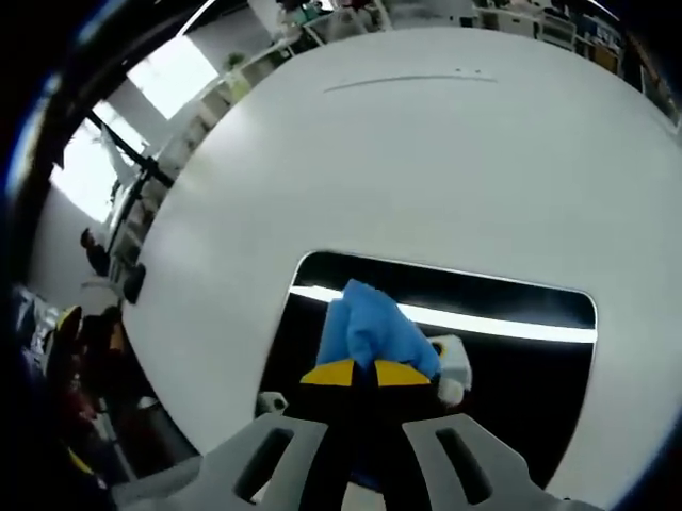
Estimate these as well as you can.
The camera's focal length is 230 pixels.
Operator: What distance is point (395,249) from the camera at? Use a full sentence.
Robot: The distance between the lens and point (395,249) is 16.1 cm.
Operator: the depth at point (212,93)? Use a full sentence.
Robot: From the look of it, point (212,93) is 278.8 cm from the camera.
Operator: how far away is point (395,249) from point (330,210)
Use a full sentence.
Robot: Point (330,210) and point (395,249) are 7.3 cm apart.
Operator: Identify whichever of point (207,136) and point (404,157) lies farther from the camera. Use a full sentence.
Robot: Comparing how far point (207,136) and point (404,157) are from the camera, the farther is point (207,136).
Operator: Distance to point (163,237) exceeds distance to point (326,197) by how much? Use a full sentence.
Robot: The range offset of point (163,237) beyond point (326,197) is 13.9 cm.
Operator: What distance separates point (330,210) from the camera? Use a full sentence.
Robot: The distance from the camera to point (330,210) is 19.8 cm.
